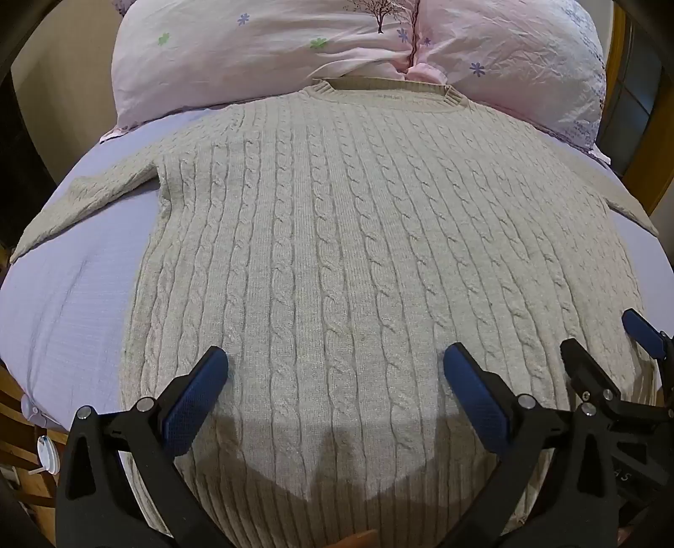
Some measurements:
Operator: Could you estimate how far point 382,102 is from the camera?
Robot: 0.263 meters
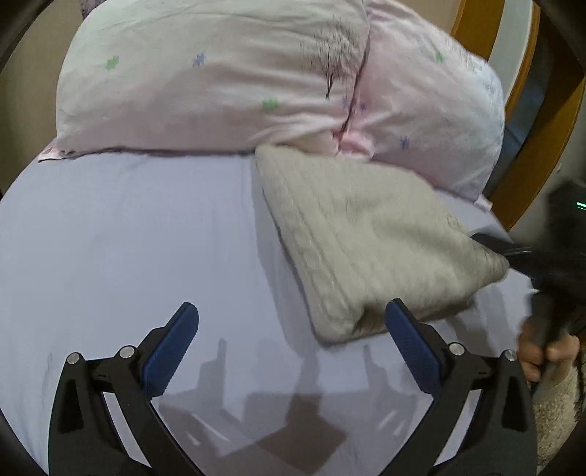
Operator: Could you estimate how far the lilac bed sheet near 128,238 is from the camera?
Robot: 0.165 meters
